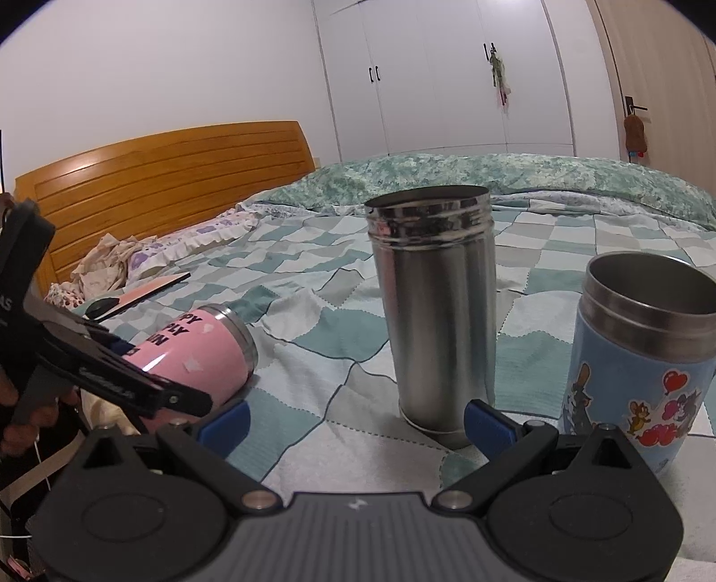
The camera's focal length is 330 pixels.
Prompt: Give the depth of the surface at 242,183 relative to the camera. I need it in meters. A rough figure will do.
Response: roughly 1.6 metres

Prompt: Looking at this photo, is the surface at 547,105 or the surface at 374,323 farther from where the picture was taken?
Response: the surface at 547,105

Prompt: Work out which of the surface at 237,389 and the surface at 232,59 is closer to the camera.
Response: the surface at 237,389

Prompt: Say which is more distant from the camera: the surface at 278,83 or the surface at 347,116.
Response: the surface at 347,116

